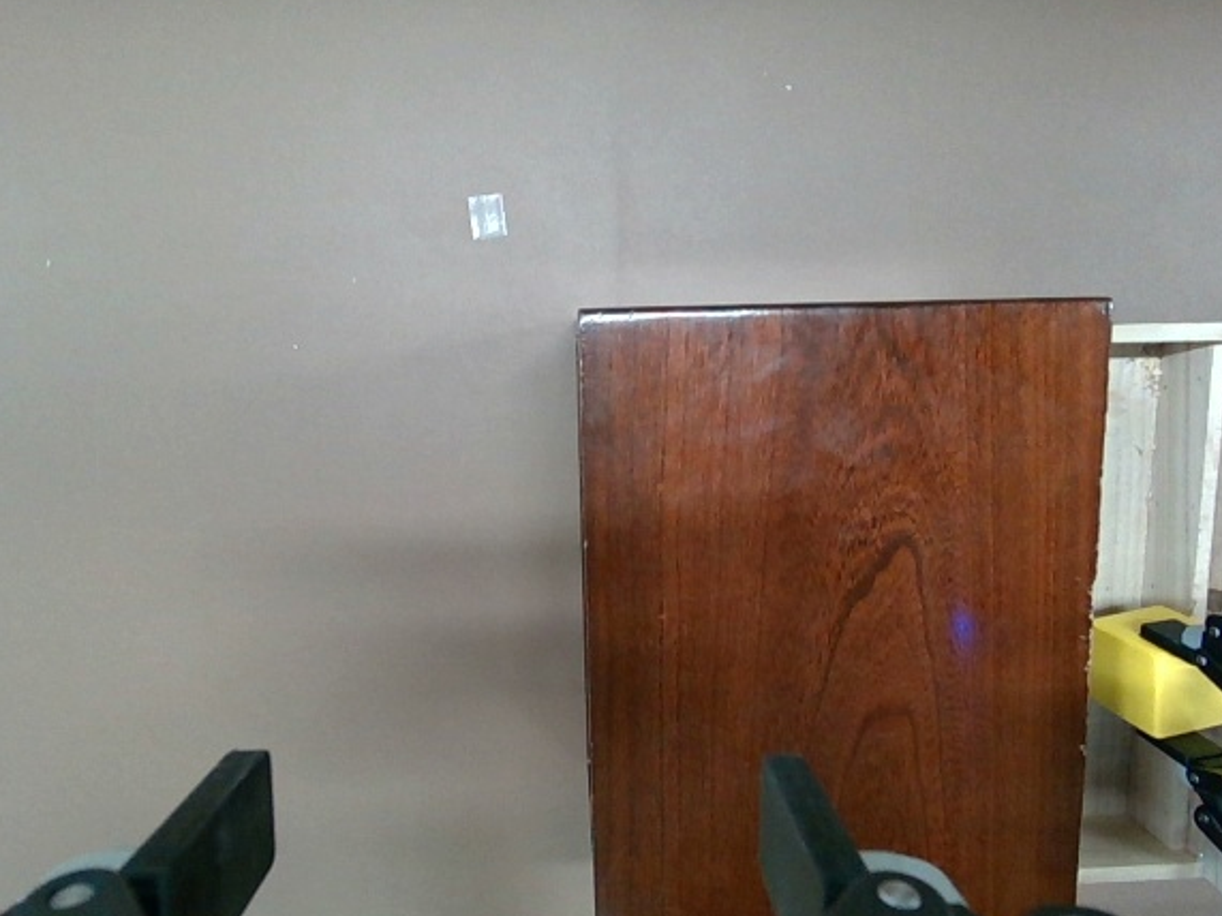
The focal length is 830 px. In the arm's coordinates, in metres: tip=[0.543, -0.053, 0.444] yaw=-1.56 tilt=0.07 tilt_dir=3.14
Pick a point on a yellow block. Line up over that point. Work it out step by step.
Yellow block: pixel (1152, 688)
Where the gripper would land: (558, 447)
Gap right in the image ≈ 0.325 m
Gap up in the image ≈ -0.115 m
Image right, in the arm's axes = (cos(yaw), sin(yaw)) = (cos(-1.56), sin(-1.56)) = (0.011, -1.000)
Image up, in the arm's axes = (-sin(yaw), cos(yaw)) = (1.000, 0.011)
Move = gap right × image right + gap up × image up = 0.325 × (0.011, -1.000) + (-0.115) × (1.000, 0.011) = (-0.111, -0.326) m
Target = tip + move = (0.543, -0.053) + (-0.111, -0.326) = (0.432, -0.379) m
Distance to move = √((-0.111)² + (-0.326)²) = 0.344 m
Lined up before moving (within 0.02 m)? 0.344 ≥ 0.02, so no
